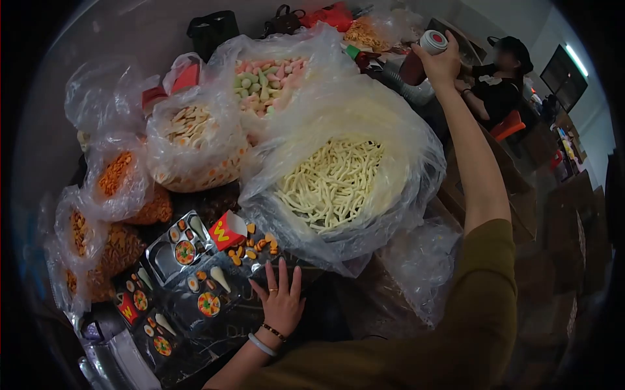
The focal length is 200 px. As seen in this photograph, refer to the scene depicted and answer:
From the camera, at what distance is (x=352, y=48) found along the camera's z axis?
2.090ft

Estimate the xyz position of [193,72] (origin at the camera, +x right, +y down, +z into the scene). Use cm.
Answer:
(-38.2, -38.9, 44.0)

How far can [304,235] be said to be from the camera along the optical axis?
42.6 cm

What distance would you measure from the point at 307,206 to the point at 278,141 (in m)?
0.163

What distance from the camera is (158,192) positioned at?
38.0 centimetres

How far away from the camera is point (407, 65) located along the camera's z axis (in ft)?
1.177

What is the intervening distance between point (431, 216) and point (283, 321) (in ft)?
2.480

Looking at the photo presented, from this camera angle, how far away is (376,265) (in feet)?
2.034

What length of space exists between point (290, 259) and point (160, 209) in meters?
0.358

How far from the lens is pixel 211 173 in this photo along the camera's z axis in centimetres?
40.4

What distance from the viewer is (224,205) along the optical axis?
1.432ft

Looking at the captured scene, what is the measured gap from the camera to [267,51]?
1.529 ft

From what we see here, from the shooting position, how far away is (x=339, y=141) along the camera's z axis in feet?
1.692

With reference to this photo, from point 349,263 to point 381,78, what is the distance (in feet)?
2.342

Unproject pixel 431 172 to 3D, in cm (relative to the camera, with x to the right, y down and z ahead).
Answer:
(33.5, -7.4, 50.8)

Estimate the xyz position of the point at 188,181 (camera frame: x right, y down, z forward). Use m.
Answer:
(-0.279, -0.036, 0.368)

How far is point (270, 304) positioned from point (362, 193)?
32.8 cm
